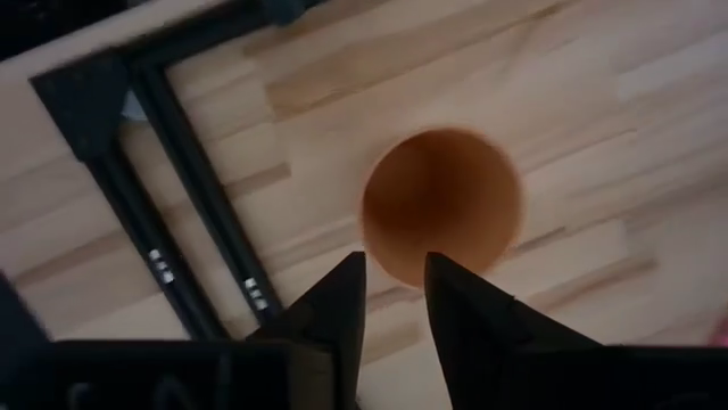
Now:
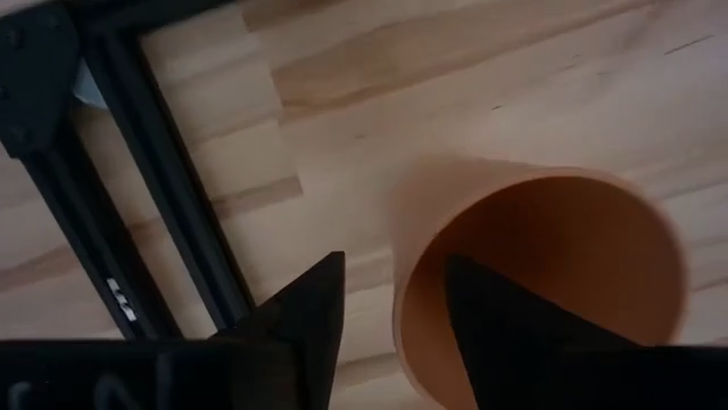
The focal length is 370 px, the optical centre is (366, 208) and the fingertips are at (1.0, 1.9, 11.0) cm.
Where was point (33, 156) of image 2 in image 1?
[94, 160]
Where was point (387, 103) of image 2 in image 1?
[351, 102]
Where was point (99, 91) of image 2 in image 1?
[142, 109]
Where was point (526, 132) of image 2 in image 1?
[453, 115]
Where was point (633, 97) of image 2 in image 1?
[525, 86]
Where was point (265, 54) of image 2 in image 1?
[259, 73]
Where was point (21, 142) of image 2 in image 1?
[86, 150]
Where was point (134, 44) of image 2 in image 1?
[163, 75]
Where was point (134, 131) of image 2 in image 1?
[167, 136]
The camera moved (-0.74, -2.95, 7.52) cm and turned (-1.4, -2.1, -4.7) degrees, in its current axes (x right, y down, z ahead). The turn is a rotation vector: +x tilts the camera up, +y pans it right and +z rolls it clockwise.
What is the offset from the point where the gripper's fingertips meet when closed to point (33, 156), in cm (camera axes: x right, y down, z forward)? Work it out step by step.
Same point in image 1: (94, 160)
Lens distortion: small
Corrected for the turn = (94, 160) rotated by (1.4, 2.1, 4.7) degrees = (118, 131)
Parallax in x = 118 - 33 = 85 px
Pixels from centre = 118 - 366 = -248 px
Depth = (focal length · move right - pixels from centre · move ahead) / parallax = (370 · (-0.74) - (-248) · 7.52) / 85 = (-273.8 - (-1864.96)) / 85 = 1591.16 / 85 = 18.7 cm
Right of the camera ≈ -17.1 cm
Down from the camera ≈ -2.7 cm
From the fingertips = (right, down, depth) - fingertips = (-17.1, -2.7, 18.7) - (1.0, 1.9, 11.0) = (-18.1, -4.6, 7.7) cm
Between the fingers? no
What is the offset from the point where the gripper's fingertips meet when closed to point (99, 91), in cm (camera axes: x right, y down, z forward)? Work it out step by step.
Same point in image 1: (142, 109)
Lens distortion: small
Corrected for the turn = (142, 109) rotated by (1.4, 2.1, 4.7) degrees = (168, 84)
Parallax in x = 168 - 99 = 69 px
Pixels from centre = 168 - 366 = -198 px
Depth = (focal length · move right - pixels from centre · move ahead) / parallax = (370 · (-0.74) - (-198) · 7.52) / 69 = (-273.8 - (-1488.96)) / 69 = 1215.16 / 69 = 17.6 cm
Right of the camera ≈ -12.9 cm
Down from the camera ≈ -5.7 cm
From the fingertips = (right, down, depth) - fingertips = (-12.9, -5.7, 17.6) - (1.0, 1.9, 11.0) = (-13.9, -7.6, 6.6) cm
Between the fingers? no
